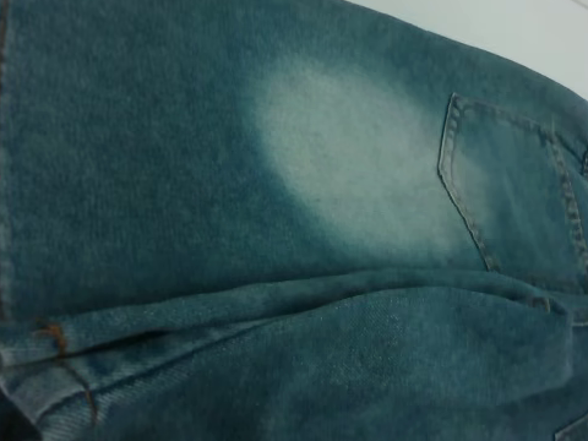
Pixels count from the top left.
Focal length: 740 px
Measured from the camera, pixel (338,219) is 31.5 centimeters away.
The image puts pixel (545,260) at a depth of 41.8 centimeters.
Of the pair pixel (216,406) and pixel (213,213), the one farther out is pixel (213,213).
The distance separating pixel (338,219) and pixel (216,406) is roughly 11.8 centimeters.
